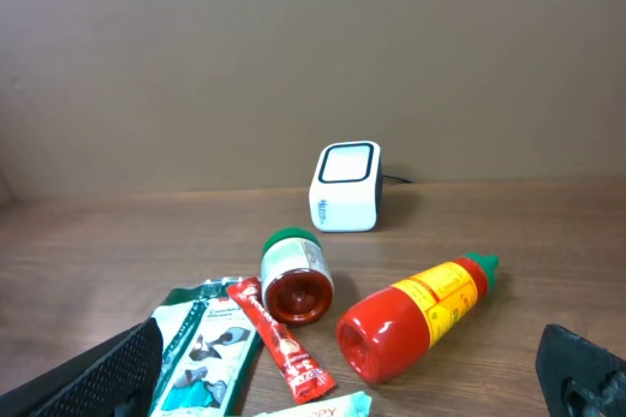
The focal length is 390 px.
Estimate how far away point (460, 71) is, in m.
0.538
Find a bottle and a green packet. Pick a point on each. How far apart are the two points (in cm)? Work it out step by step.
Bottle: at (394, 325), depth: about 27.7 cm
Green packet: at (204, 326), depth: about 36.7 cm
Difference across the image: about 17.2 cm
Depth difference = 36.7 - 27.7 = 9.0 cm
Total distance = sqrt(difference across the image^2 + depth difference^2) = sqrt(17.2^2 + 9.0^2) = 19.4 cm
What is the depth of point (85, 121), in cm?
74.7
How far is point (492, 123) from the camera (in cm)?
56.0
